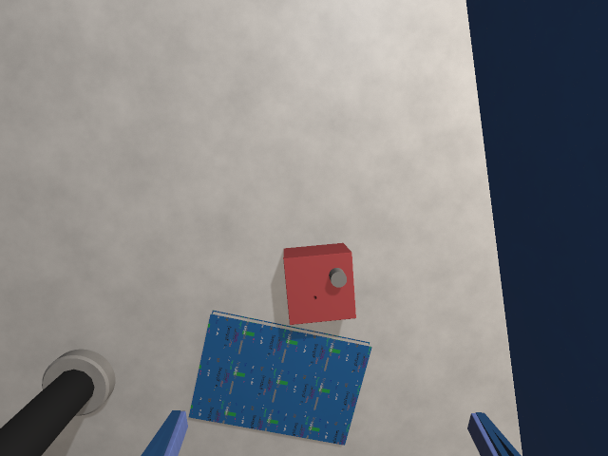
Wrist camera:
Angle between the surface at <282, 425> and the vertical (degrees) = 90
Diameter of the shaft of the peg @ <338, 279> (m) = 0.019
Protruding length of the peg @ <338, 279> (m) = 0.019
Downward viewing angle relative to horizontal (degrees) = 82
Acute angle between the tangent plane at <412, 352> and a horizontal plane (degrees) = 0
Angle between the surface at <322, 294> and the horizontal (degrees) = 0
